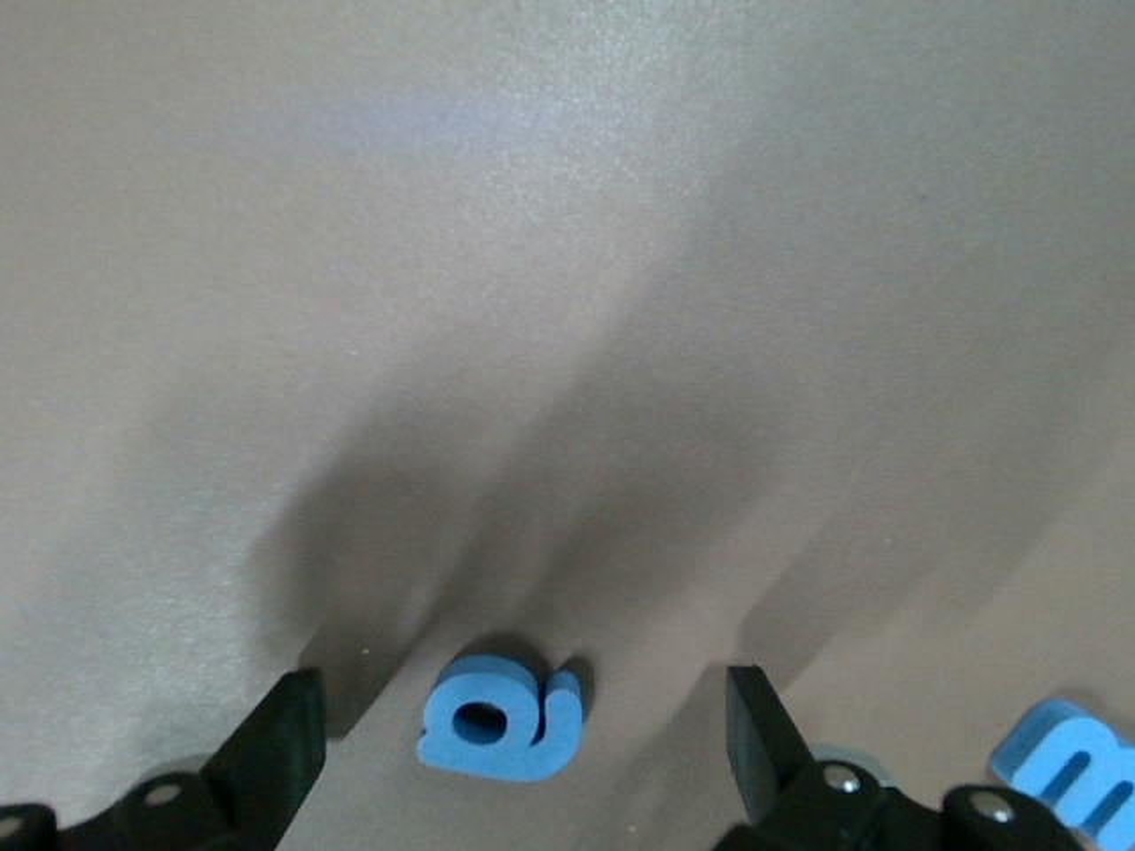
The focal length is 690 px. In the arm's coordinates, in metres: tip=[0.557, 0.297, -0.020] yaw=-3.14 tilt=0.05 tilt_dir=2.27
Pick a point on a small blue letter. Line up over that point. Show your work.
Small blue letter: at (486, 731)
Going straight down, the gripper lands at: (526, 678)
Offset right in the image ≈ -0.008 m
Offset up in the image ≈ -0.001 m
Image right, in the arm's axes = (cos(yaw), sin(yaw)) = (cos(-3.14), sin(-3.14)) = (-1.000, -0.002)
Image up, in the arm's axes = (-sin(yaw), cos(yaw)) = (0.002, -1.000)
Move = offset right × image right + offset up × image up = -0.008 × (-1.000, -0.002) + (-0.001) × (0.002, -1.000) = (0.008, 0.001) m
Goal = tip + move = (0.557, 0.297) + (0.008, 0.001) = (0.565, 0.298) m
Length of the move = √(0.008² + 0.001²) = 0.008 m
Lined up before moving (within 0.02 m)? 0.008 < 0.02, so yes
